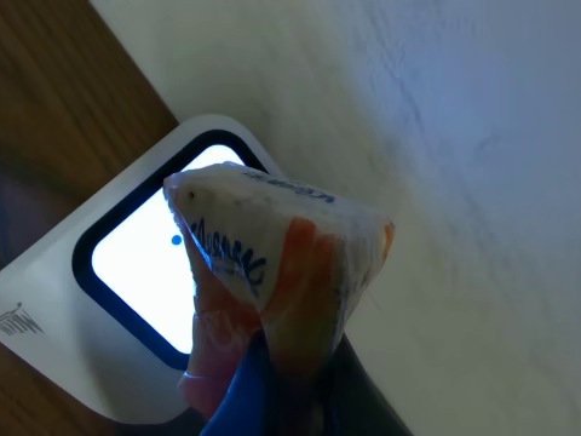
Work out how far the spot at 523,245 is from the camera's viewpoint. No need to be exact. -> 17 cm
Hey, which is nearer the camera, the spot at 147,109 or the spot at 157,316? -> the spot at 157,316
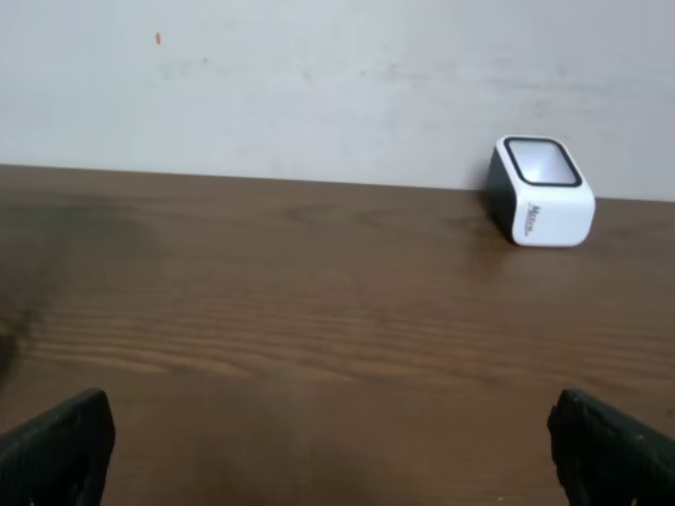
Work out how far the spot at 478,179 is from the camera's viewpoint. No need to be exact. -> 60 cm
Hey, which is nearer the camera, the spot at 107,283 or the spot at 359,96? -> the spot at 107,283
